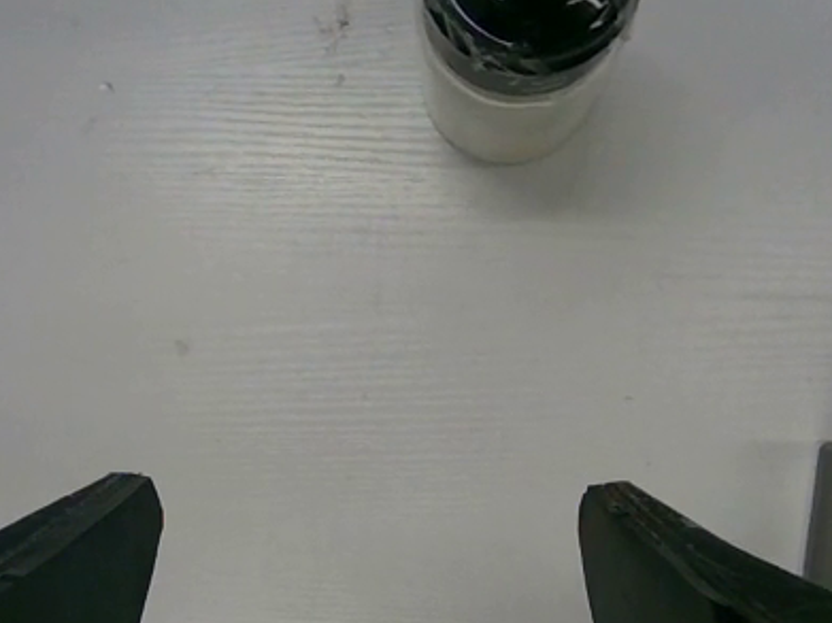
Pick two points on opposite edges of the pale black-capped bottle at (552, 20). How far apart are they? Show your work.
Physical size: about 5.4 cm
Edges: (420, 20), (630, 20)
Size in the image = 630 - 420 = 210 px
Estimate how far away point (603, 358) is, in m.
0.319
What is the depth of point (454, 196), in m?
0.319
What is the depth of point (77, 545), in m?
0.113
